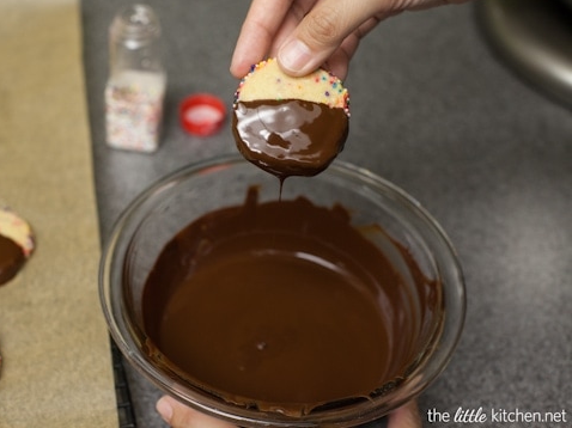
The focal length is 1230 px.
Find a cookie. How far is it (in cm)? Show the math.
Location: (290, 120)
Endpoints: (233, 103), (346, 135)
Size in pixels = sqrt((346 - 233)^2 + (135 - 103)^2) = 117 px
Physical size: about 5.2 cm
Distance from the camera = focal length * physical size / size in pixels = 1230 * 5.2 / 117 = 54.7 cm
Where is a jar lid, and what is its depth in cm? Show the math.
Location: (201, 114)
Endpoints: (178, 115), (224, 114)
Size in pixels = sqrt((224 - 178)^2 + (115 - 114)^2) = 46 px
Physical size: about 2.7 cm
Distance from the camera = focal length * physical size / size in pixels = 1230 * 2.7 / 46 = 72.2 cm
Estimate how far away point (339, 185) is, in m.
0.62
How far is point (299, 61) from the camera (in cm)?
55.2
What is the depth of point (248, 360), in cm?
56.0
